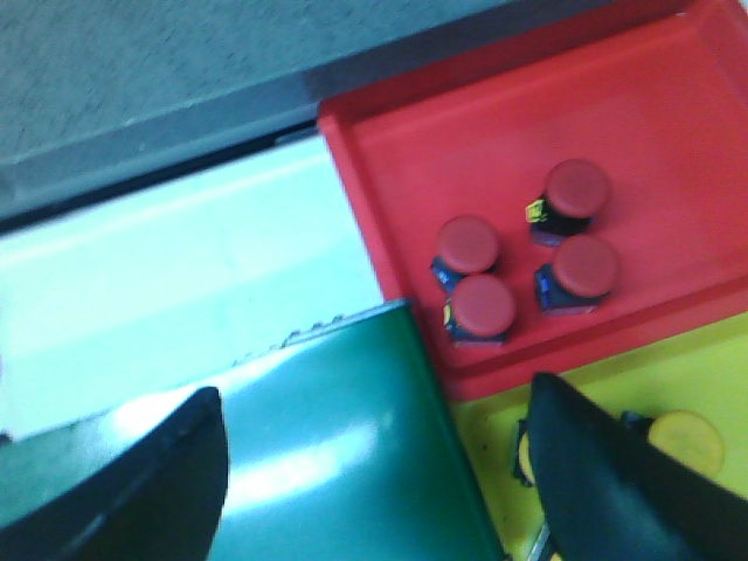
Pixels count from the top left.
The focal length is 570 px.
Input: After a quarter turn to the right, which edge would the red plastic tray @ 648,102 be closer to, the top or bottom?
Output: bottom
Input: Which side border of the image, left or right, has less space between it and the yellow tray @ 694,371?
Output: right
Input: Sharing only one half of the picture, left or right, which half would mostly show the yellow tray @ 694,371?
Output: right
